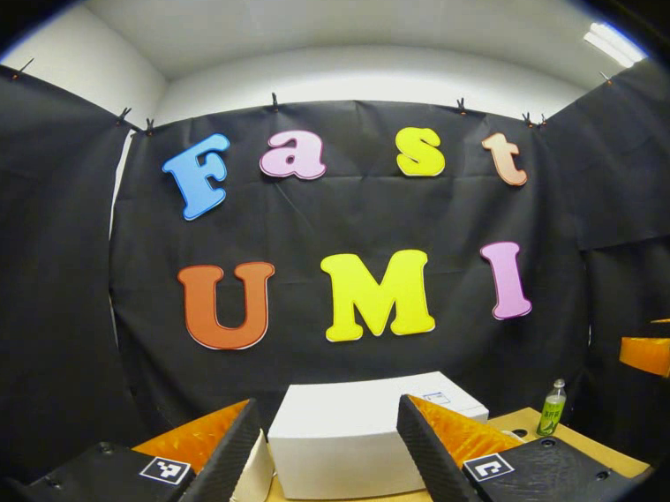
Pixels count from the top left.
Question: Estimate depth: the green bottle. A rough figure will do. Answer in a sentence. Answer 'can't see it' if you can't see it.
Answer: The green bottle lies at roughly 0.42 m from the camera.

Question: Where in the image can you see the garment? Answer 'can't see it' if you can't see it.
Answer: can't see it

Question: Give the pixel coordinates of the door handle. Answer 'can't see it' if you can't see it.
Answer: can't see it

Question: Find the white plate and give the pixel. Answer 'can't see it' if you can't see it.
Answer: can't see it

